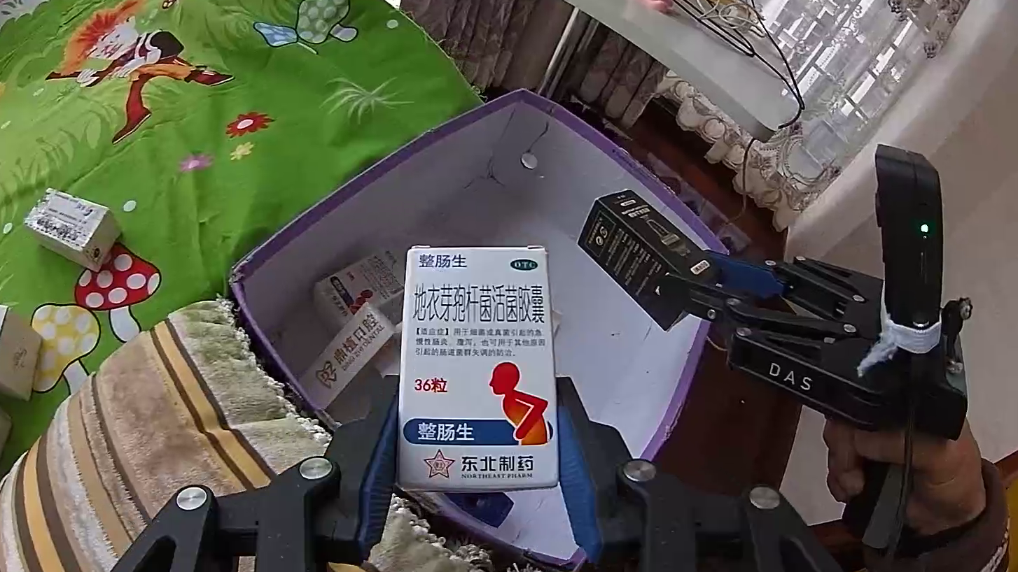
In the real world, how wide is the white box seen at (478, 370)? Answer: 0.040 meters wide.
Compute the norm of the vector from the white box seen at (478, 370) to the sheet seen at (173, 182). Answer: My estimate is 0.253 meters.
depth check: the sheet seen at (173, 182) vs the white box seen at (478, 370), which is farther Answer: The sheet, by depth.
